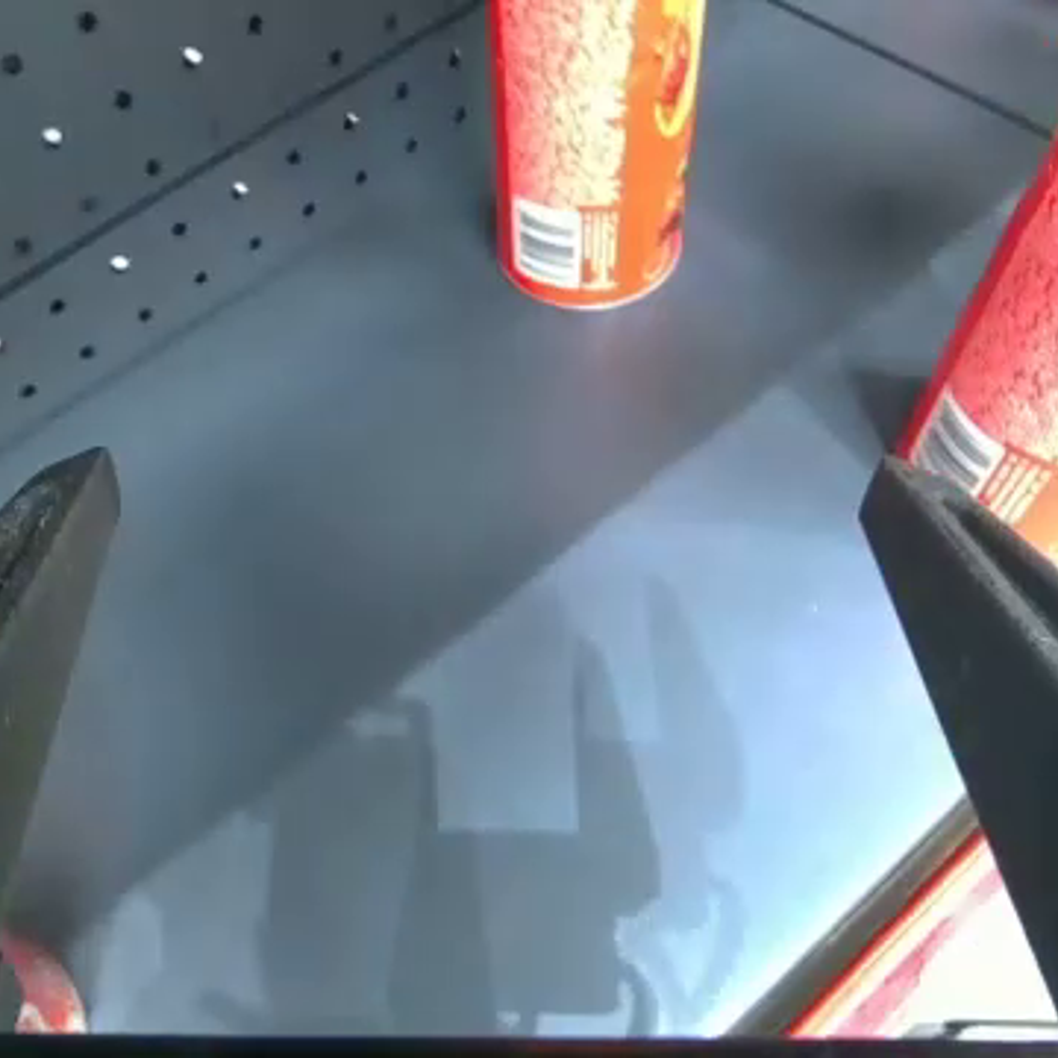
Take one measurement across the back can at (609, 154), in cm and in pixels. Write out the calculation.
Real size ≈ 5.7 cm
Edge pixels: (498, 154), (689, 154)
Size in pixels = 689 − 498 = 191 px
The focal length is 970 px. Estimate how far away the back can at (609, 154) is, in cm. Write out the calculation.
Distance from the camera = focal length × real size / size in pixels = 970 × 5.7 / 191 = 28.9 cm
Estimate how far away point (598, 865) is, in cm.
24.8
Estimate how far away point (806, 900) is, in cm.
23.7
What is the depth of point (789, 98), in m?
0.387
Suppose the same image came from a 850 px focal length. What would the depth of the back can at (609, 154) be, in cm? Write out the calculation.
Distance from the camera = focal length × real size / size in pixels = 850 × 5.7 / 191 = 25.4 cm
